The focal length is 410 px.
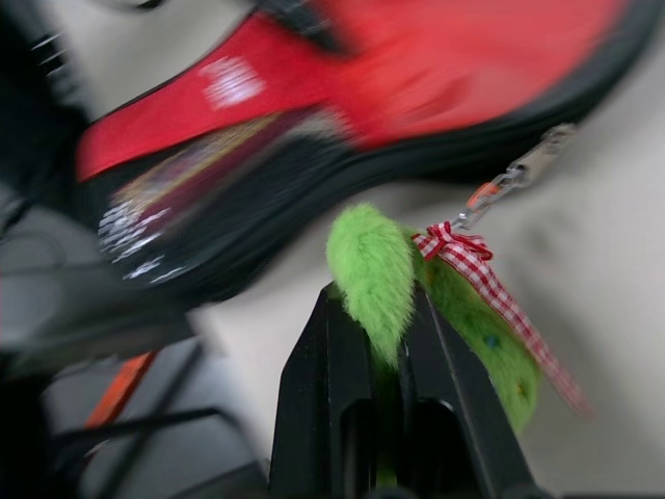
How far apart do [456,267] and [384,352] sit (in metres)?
0.040

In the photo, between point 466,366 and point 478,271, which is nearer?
point 466,366

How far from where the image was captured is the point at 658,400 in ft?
0.379

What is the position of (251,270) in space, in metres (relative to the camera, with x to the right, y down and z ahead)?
(-0.030, 0.009, 0.162)

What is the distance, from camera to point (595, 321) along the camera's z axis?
0.417 feet

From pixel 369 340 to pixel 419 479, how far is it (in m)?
0.023

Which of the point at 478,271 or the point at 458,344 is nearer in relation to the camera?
the point at 458,344

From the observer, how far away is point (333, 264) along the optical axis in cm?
8.4

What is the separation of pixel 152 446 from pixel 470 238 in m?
0.967

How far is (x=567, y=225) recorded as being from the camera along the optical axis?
13.8 centimetres

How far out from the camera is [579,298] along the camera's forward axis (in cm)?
13.1

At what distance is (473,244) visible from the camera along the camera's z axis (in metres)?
0.100

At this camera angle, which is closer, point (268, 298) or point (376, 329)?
point (376, 329)

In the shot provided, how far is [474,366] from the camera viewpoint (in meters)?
0.065

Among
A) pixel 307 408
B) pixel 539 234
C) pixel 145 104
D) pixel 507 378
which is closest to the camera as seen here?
pixel 307 408

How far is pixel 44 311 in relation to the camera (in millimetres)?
360

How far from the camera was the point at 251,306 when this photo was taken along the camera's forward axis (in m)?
0.156

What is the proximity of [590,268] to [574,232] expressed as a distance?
13 millimetres

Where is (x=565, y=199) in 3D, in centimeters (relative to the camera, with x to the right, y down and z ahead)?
(8.2, -1.7, 14.0)

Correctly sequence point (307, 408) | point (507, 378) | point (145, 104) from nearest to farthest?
point (307, 408), point (507, 378), point (145, 104)

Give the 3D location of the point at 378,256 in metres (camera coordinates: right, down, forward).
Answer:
(0.010, 0.001, 0.077)

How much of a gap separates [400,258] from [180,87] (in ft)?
0.534
